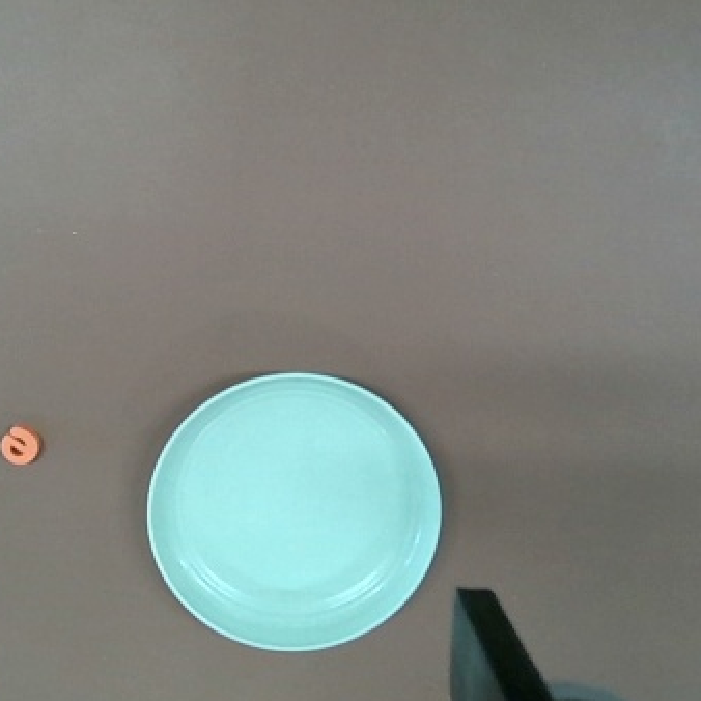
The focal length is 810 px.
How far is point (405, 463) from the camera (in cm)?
54.9
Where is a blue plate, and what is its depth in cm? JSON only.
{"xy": [297, 498], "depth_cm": 56.0}
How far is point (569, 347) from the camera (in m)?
0.549
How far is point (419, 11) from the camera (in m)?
0.517
